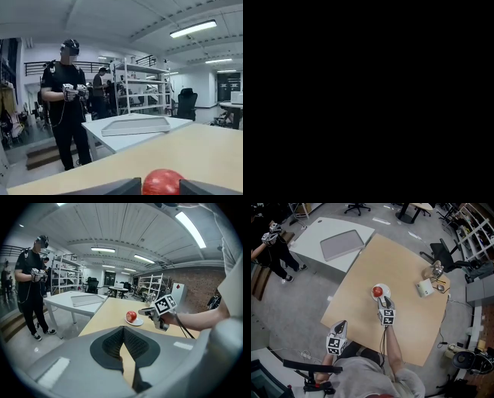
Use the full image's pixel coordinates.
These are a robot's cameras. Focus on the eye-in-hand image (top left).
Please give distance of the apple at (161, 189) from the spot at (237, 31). 4327 millimetres
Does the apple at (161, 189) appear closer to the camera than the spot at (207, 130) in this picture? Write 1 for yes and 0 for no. 1
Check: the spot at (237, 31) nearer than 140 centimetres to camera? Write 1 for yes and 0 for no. 0
